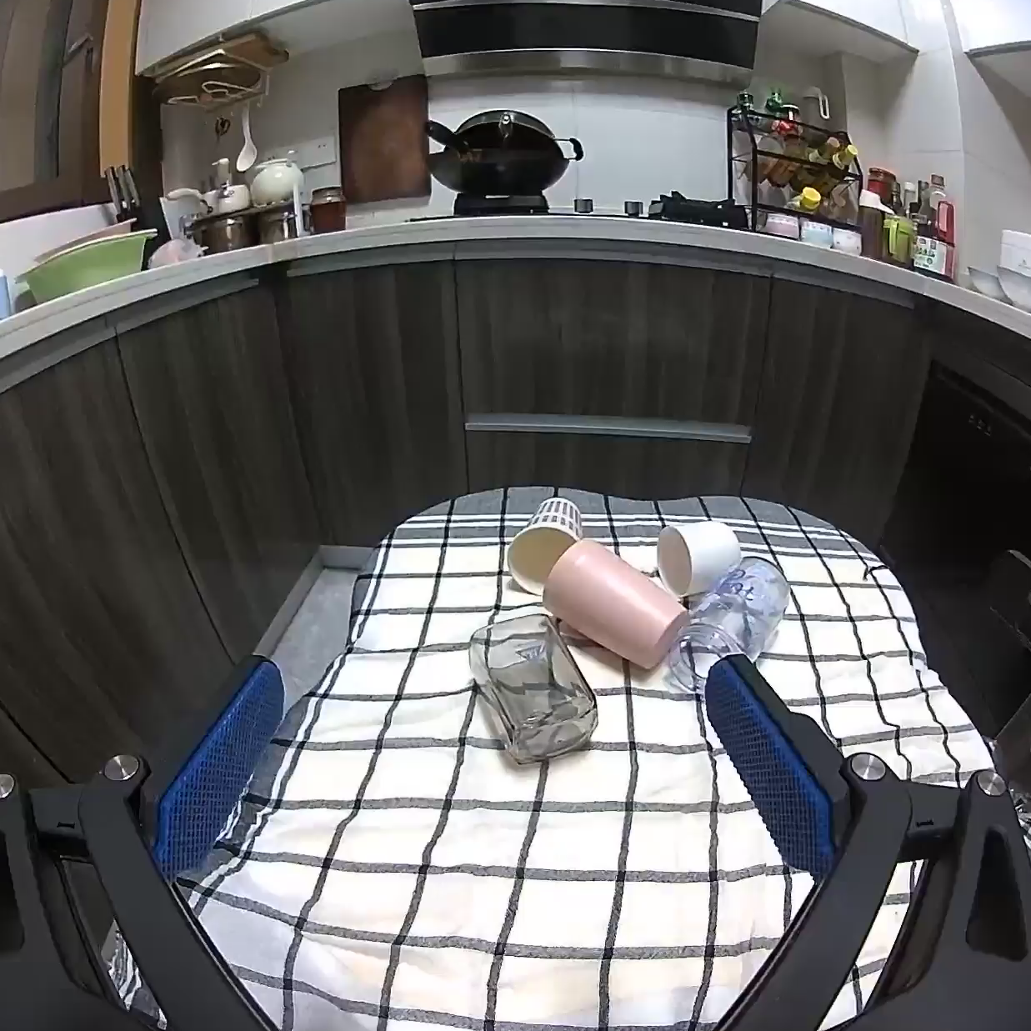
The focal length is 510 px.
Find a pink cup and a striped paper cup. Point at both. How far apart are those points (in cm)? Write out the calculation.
Pink cup: at (613, 603), depth ≈ 39.4 cm
Striped paper cup: at (543, 541), depth ≈ 46.5 cm
Difference in the image plane ≈ 6.8 cm
Depth difference = 46.5 − 39.4 = 7.1 cm
Total distance = √(difference in the image plane² + depth difference²) = √(6.8² + 7.1²) = 9.8 cm
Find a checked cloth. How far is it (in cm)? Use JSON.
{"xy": [467, 848], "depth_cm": 27.3}
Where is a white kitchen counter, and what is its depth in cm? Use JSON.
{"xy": [583, 227], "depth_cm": 77.4}
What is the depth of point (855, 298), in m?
0.760
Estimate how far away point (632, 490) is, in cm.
106.3
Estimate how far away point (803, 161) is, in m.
0.897
